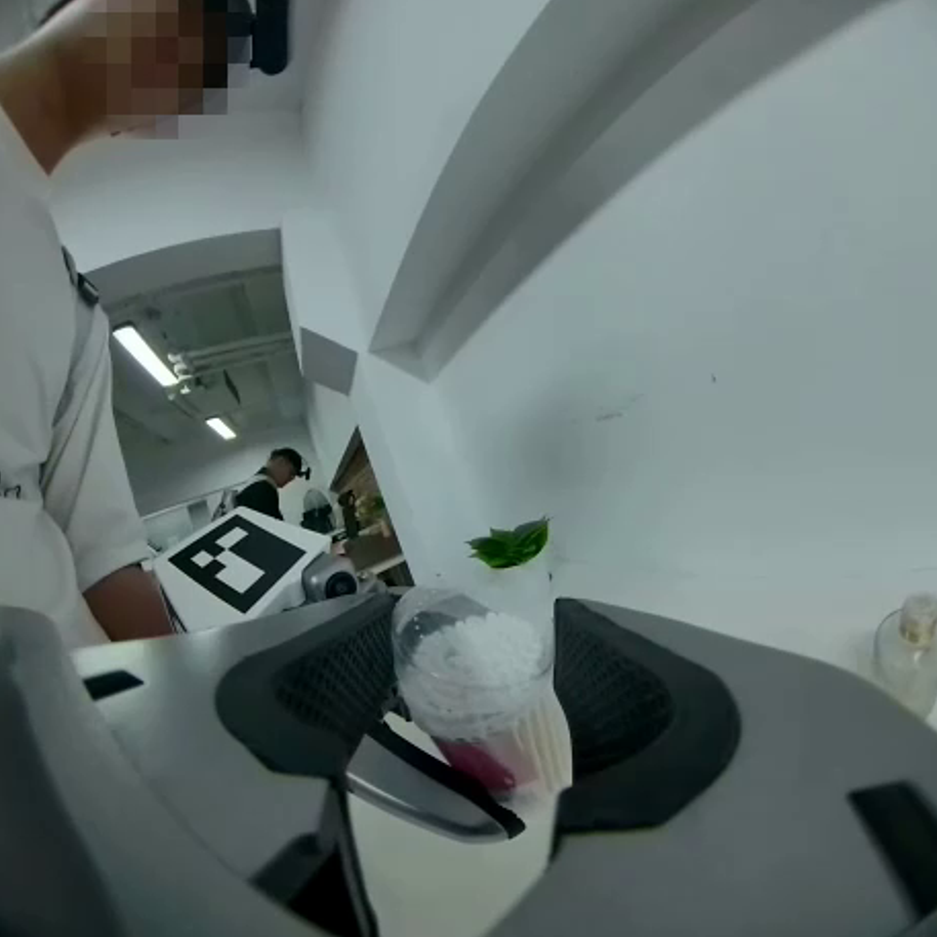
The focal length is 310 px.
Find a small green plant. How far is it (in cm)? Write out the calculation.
Location: (505, 548)
Endpoints: (475, 555), (547, 537)
Span in the image = √((547 − 475)² + (555 − 537)²) = 74 px
Physical span ≈ 14.0 cm
Depth = focal length × physical span ÷ span in the image = 310 × 14.0 ÷ 74 = 58.6 cm
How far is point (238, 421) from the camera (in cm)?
468.5
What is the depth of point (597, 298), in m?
0.436
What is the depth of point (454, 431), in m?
0.975
